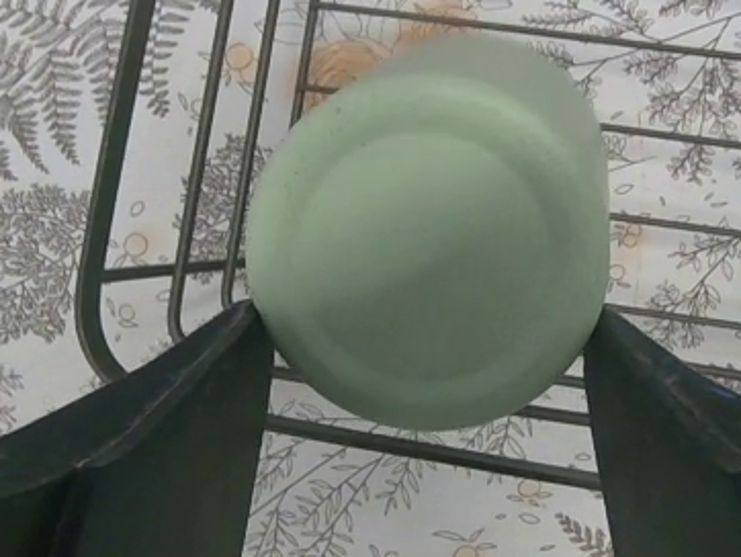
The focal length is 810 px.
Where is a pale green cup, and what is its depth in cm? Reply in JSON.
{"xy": [430, 220], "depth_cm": 12.5}
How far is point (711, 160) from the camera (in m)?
0.29
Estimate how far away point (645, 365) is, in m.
0.11
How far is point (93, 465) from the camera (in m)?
0.07
